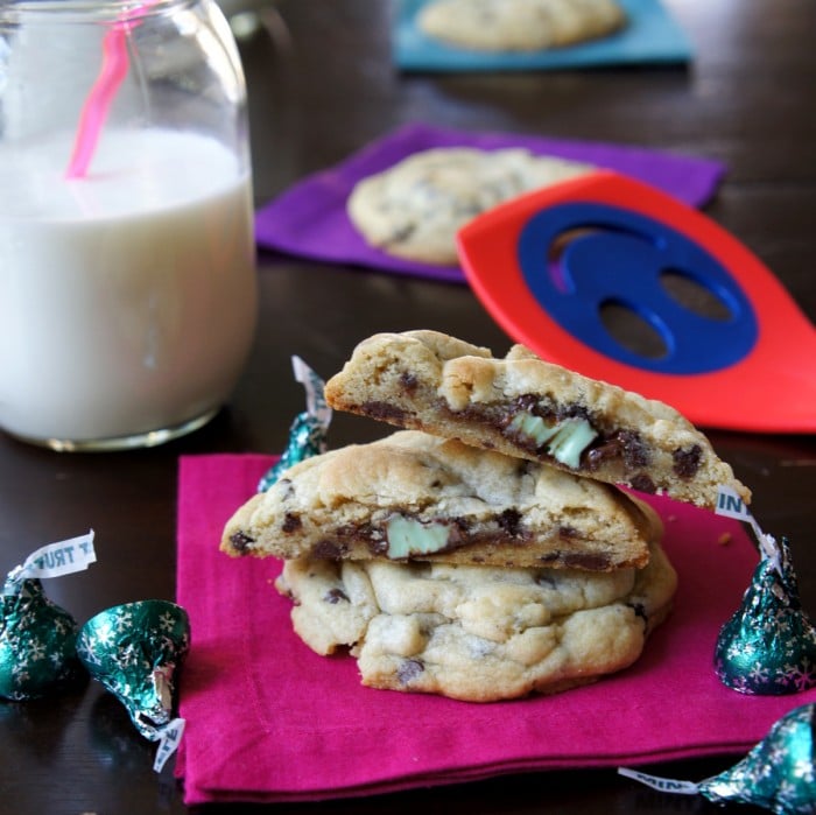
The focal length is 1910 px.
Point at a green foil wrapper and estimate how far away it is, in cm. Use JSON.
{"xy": [139, 658], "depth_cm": 37.2}
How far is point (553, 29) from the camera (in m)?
0.795
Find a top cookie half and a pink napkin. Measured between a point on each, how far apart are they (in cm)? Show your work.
Top cookie half: at (532, 412), depth ≈ 38.0 cm
Pink napkin: at (409, 735), depth ≈ 36.5 cm
Difference in the image plane ≈ 6.6 cm
Depth difference = 38.0 − 36.5 = 1.5 cm
Total distance = √(difference in the image plane² + depth difference²) = √(6.6² + 1.5²) = 6.8 cm
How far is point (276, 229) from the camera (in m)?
0.613
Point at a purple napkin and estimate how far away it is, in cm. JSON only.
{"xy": [332, 187], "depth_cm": 65.0}
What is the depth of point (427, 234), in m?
0.597
